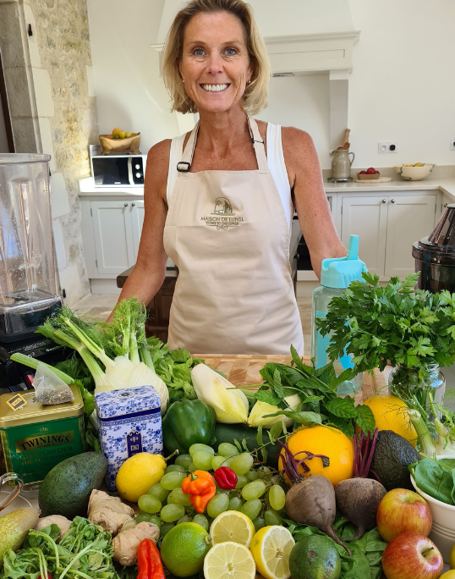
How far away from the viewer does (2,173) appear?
1.50 m

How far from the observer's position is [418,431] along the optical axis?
907mm

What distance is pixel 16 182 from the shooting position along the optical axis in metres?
1.54

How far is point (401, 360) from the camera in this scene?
91 centimetres

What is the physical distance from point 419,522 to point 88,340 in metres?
0.75

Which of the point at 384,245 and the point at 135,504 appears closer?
the point at 135,504

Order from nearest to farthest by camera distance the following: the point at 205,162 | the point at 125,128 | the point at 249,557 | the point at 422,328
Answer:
the point at 249,557 → the point at 422,328 → the point at 205,162 → the point at 125,128

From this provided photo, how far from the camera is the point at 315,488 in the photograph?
2.53 feet

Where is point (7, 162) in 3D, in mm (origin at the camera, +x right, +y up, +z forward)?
(-522, 300, 1367)

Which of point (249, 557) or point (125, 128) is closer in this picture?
point (249, 557)

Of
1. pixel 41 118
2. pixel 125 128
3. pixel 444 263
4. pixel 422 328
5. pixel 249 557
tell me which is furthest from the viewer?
pixel 125 128

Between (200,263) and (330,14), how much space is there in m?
3.90

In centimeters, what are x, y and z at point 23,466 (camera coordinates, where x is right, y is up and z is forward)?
(-35, -30, 96)

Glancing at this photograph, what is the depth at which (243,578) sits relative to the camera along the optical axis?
73 centimetres

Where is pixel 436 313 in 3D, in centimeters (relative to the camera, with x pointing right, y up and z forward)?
(35, -4, 94)

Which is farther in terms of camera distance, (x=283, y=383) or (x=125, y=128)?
(x=125, y=128)

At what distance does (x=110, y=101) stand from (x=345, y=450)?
545 cm

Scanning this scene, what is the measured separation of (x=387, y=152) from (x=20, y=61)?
10.9ft

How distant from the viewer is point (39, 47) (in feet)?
15.0

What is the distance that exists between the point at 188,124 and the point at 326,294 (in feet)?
15.0

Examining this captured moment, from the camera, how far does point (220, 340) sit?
69.2 inches

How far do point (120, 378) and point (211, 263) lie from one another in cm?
67

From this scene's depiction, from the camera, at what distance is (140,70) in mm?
5583
